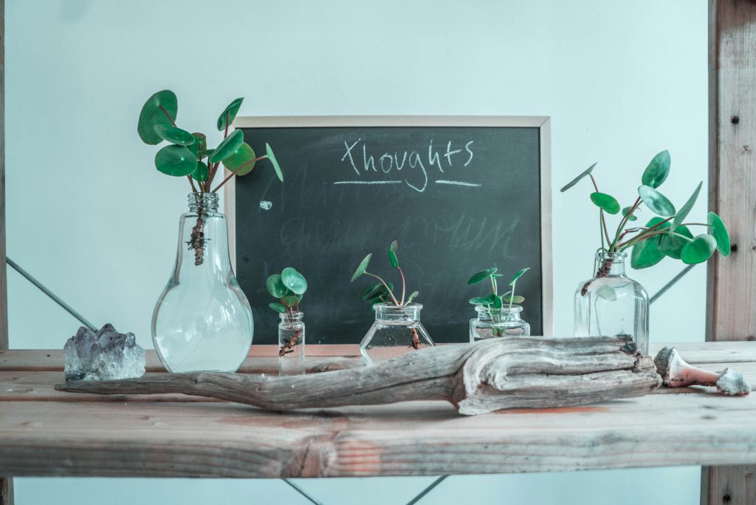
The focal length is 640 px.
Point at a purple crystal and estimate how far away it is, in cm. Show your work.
Position in the image: (102, 355)
Edges: (63, 353), (144, 356)
Span in pixels = √((144 − 63)² + (356 − 353)²) = 81 px
Real span ≈ 7.3 cm
Distance = focal length × real span ÷ span in pixels = 640 × 7.3 ÷ 81 = 57.7 cm
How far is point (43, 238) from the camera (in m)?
0.942
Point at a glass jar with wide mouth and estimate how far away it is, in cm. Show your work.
Position in the image: (395, 333)
Edges: (359, 352), (419, 318)
Span in pixels = √((419 − 359)² + (352 − 318)²) = 69 px
Real span ≈ 6.9 cm
Distance = focal length × real span ÷ span in pixels = 640 × 6.9 ÷ 69 = 64.0 cm
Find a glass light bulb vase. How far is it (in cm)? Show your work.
Position in the image: (201, 297)
Edges: (201, 370), (203, 193)
Span in pixels = √((203 − 201)² + (370 − 193)²) = 177 px
Real span ≈ 16.7 cm
Distance = focal length × real span ÷ span in pixels = 640 × 16.7 ÷ 177 = 60.4 cm
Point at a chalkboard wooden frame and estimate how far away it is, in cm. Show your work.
Position in the image: (423, 123)
Edges: (230, 127), (550, 195)
Span in pixels = √((550 − 230)² + (195 − 127)²) = 327 px
Real span ≈ 43.0 cm
Distance = focal length × real span ÷ span in pixels = 640 × 43.0 ÷ 327 = 84.2 cm
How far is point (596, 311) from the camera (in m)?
0.651
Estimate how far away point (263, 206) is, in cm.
84.7
